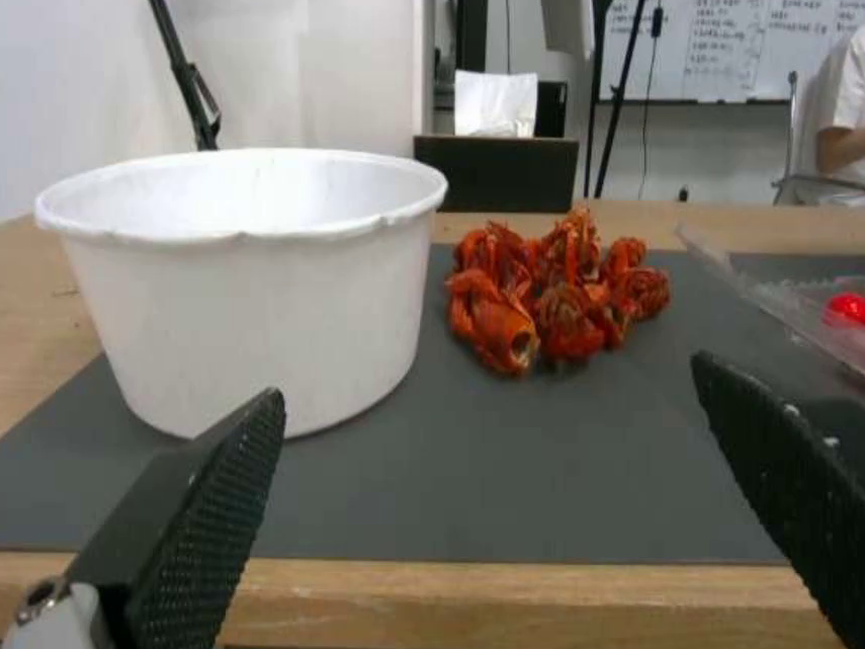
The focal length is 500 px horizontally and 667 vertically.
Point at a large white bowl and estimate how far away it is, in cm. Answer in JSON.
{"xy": [240, 273], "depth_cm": 21.9}
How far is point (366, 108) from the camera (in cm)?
73.9
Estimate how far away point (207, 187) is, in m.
0.37
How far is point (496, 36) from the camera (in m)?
2.41
